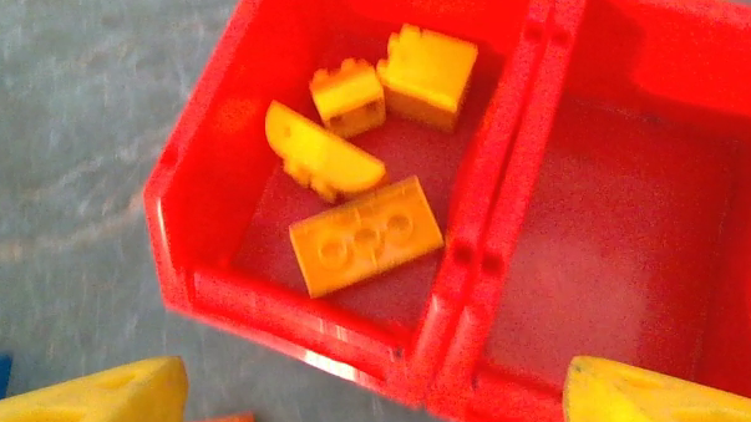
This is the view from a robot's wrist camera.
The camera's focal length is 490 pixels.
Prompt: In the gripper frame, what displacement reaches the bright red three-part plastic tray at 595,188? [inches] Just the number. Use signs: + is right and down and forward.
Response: (4, 1, 6)

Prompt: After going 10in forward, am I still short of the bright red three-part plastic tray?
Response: no

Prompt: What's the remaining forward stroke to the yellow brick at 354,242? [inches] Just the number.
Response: 5

